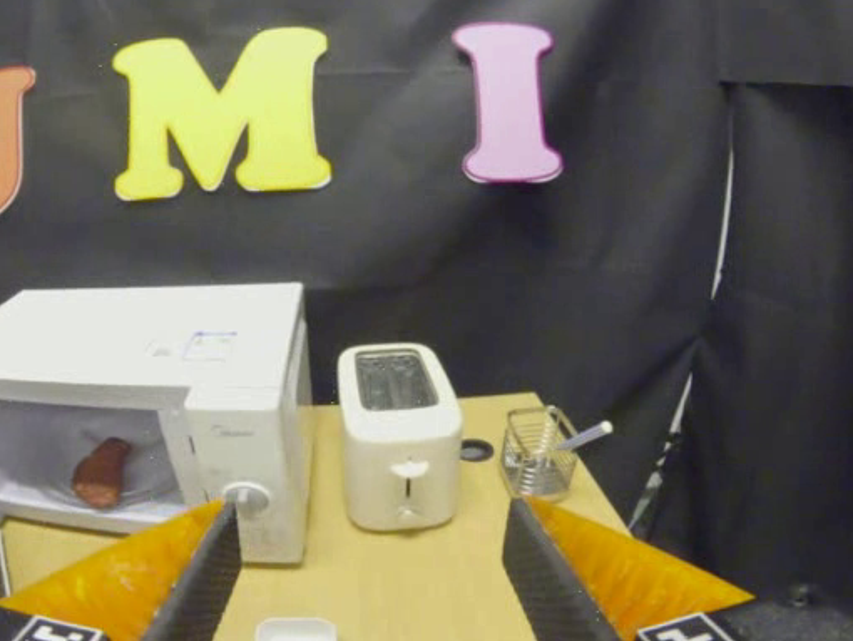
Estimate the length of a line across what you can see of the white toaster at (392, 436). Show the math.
True size ≈ 12.1 cm
Opposite edges: (343, 440), (460, 432)
Size in pixels = √((460 - 343)² + (440 - 432)²) = 117 px
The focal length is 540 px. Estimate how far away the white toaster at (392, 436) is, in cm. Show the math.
Distance = focal length · true size / size in pixels = 540 · 12.1 / 117 = 55.8 cm
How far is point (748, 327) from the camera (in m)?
0.798
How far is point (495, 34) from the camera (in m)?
0.759
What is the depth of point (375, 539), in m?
0.553
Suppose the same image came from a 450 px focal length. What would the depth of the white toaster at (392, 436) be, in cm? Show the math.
Distance = focal length · true size / size in pixels = 450 · 12.1 / 117 = 46.5 cm
